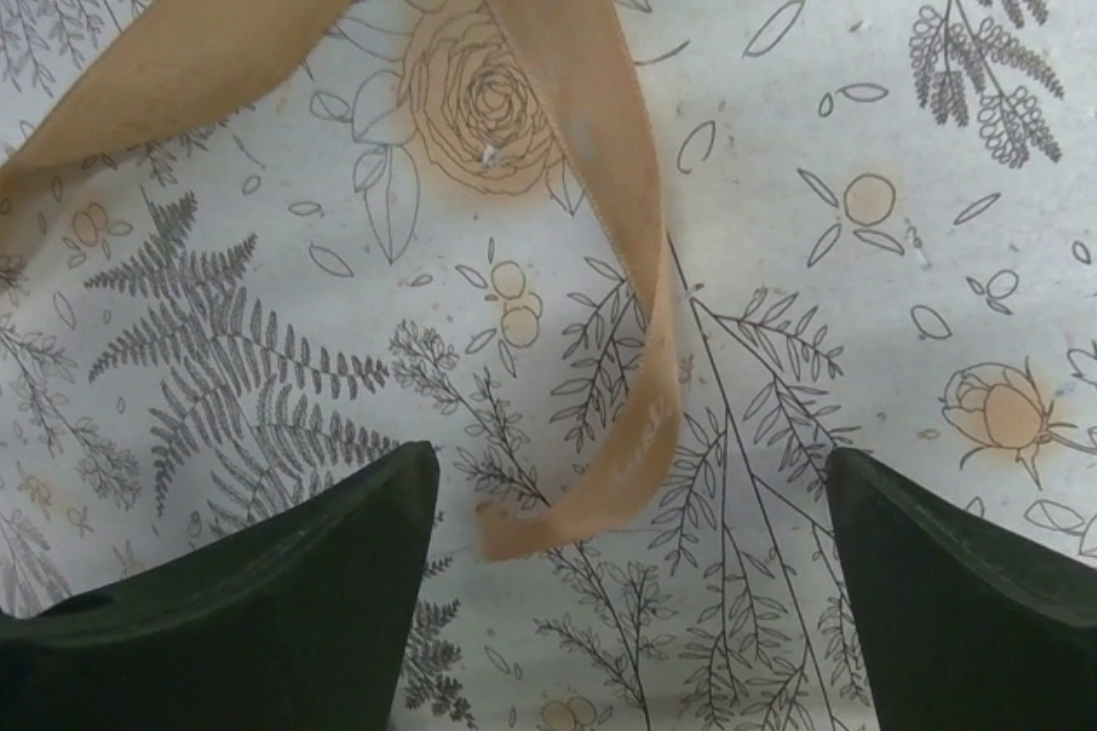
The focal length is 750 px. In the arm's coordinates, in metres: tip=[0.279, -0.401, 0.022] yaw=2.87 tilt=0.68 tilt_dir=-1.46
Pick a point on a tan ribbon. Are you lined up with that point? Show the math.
Tan ribbon: pixel (223, 37)
Where the gripper would land if lowered vertically: (655, 437)
Offset right in the picture: about -0.096 m
Offset up in the picture: about 0.084 m
Picture right, in the arm's axes = (cos(yaw), sin(yaw)) = (cos(2.87), sin(2.87)) = (-0.963, 0.268)
Picture up, in the arm's axes = (-sin(yaw), cos(yaw)) = (-0.268, -0.963)
Move = offset right * picture right + offset up * picture up = -0.096 * (-0.963, 0.268) + 0.084 * (-0.268, -0.963) = (0.070, -0.107) m
Target = tip + move = (0.279, -0.401) + (0.070, -0.107) = (0.349, -0.508) m
Distance to move = sqrt(0.070^2 + (-0.107)^2) = 0.128 m
Lined up (within 0.02 m)? 0.128 >= 0.02, so no
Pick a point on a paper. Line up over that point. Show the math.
Paper: pixel (1070, 270)
Where the gripper would land if lowered vertically: (655, 437)
Offset right in the picture: about 0.075 m
Offset up in the picture: about 0.041 m
Picture right, in the arm's axes = (cos(yaw), sin(yaw)) = (cos(2.87), sin(2.87)) = (-0.963, 0.268)
Picture up, in the arm's axes = (-sin(yaw), cos(yaw)) = (-0.268, -0.963)
Move = offset right * picture right + offset up * picture up = 0.075 * (-0.963, 0.268) + 0.041 * (-0.268, -0.963) = (-0.083, -0.019) m
Target = tip + move = (0.279, -0.401) + (-0.083, -0.019) = (0.196, -0.420) m
Distance to move = sqrt((-0.083)^2 + (-0.019)^2) = 0.085 m
Lined up before moving (within 0.02 m)? 0.085 >= 0.02, so no
